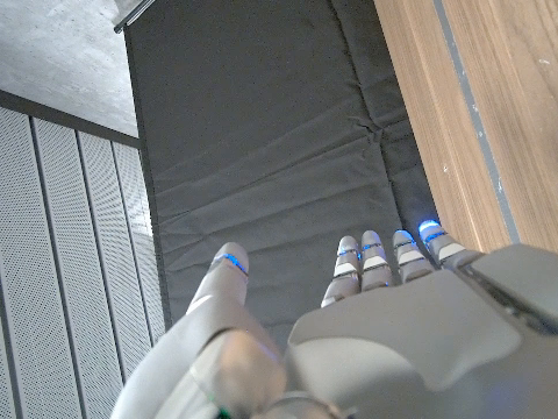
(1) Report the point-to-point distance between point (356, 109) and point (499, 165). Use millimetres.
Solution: 457 mm
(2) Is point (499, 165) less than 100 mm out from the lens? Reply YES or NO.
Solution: NO
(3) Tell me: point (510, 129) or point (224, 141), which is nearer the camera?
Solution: point (510, 129)
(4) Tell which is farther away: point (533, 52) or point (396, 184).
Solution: point (396, 184)
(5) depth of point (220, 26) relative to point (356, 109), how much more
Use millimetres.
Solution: 240 mm
